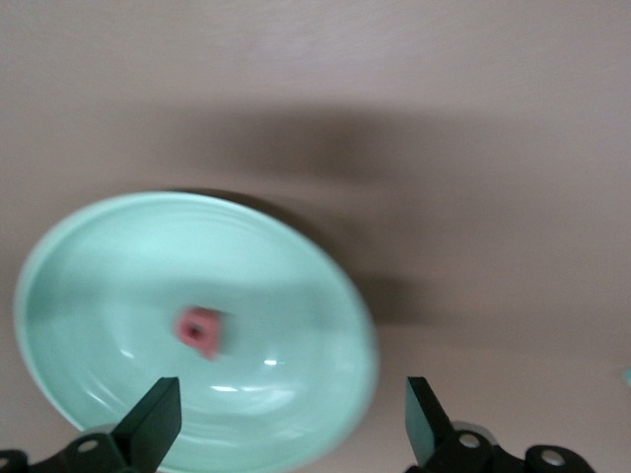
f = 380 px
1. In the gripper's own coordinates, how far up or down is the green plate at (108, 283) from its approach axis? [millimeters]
It's 33 mm up.
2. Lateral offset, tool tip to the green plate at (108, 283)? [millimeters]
Should be 109 mm to the left.
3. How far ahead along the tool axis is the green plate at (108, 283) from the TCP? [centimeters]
Around 6 cm forward.
